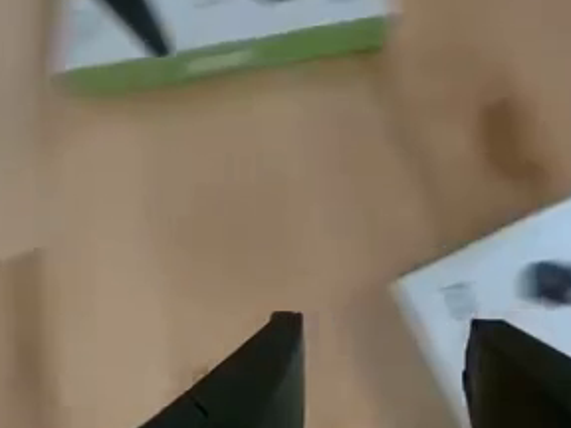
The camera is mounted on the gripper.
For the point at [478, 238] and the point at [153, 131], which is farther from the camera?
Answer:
the point at [153, 131]
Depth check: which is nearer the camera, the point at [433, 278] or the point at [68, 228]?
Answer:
the point at [433, 278]
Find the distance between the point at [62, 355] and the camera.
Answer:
about 0.202 m
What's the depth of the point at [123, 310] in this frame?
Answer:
about 0.203 m
